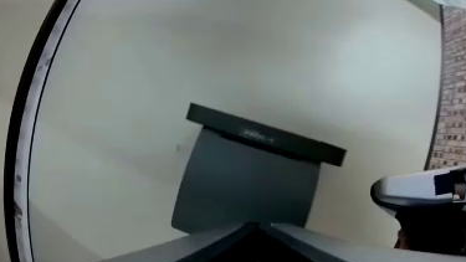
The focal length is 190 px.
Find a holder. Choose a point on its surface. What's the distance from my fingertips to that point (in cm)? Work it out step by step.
Where the fingertips would meet: at (265, 221), depth ≈ 11.0 cm
Holder: at (249, 175), depth ≈ 17.8 cm
Forward = object depth − fingertip depth = 17.8 − 11.0 = 6.8 cm
Right of the fingertips ≈ -1.1 cm
Down from the fingertips ≈ -1.5 cm
Distance = √(forward² + right² + down²) = √(6.8² + (-1.1)² + (-1.5)²) = 7.0 cm
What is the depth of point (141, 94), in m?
0.302
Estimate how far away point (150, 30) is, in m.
0.306
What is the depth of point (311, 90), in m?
0.287
